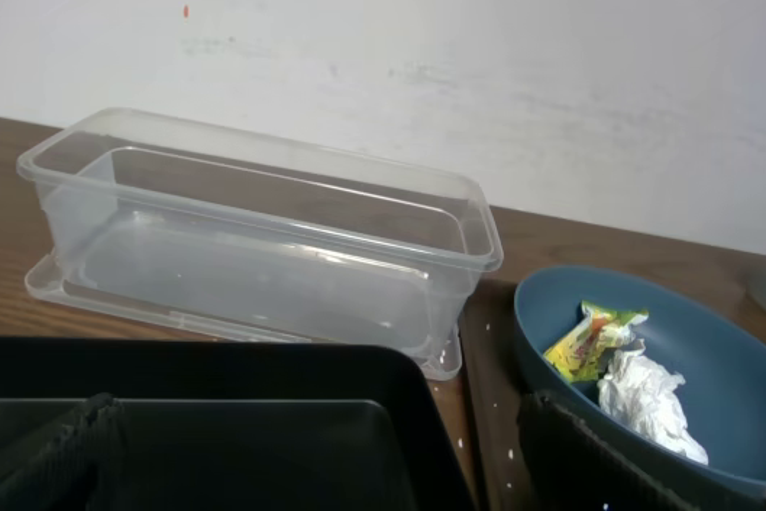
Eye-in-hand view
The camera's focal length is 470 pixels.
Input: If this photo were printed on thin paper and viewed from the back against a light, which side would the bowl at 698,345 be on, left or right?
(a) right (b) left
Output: (b)
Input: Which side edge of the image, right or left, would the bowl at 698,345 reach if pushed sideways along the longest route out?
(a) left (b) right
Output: (a)
